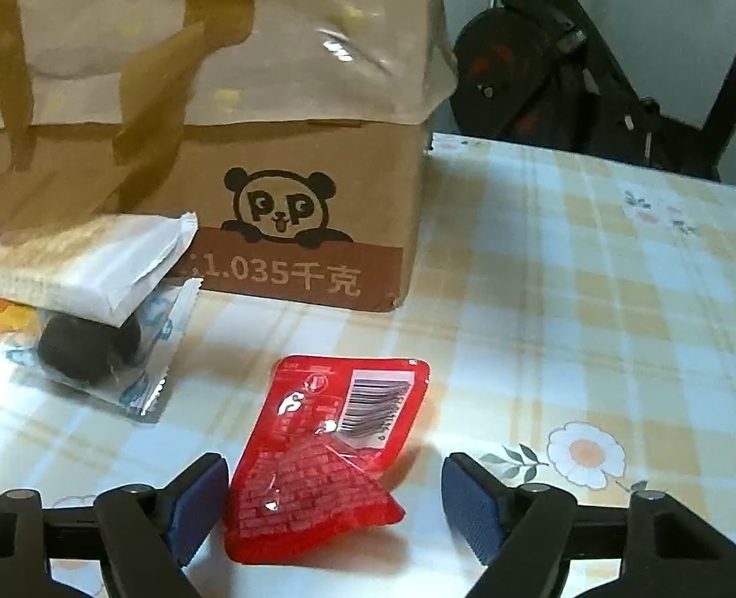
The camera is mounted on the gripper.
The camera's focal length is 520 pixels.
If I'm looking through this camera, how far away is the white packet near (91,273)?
Roughly 17.4 cm

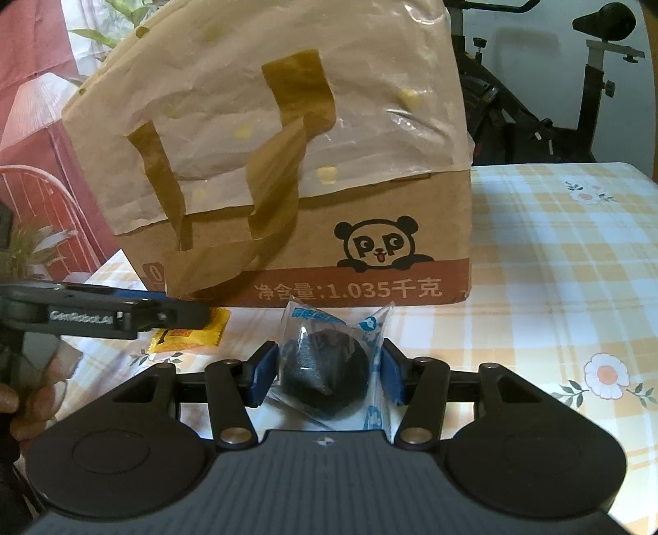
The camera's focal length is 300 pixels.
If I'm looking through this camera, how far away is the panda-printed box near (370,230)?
Roughly 16.7 cm

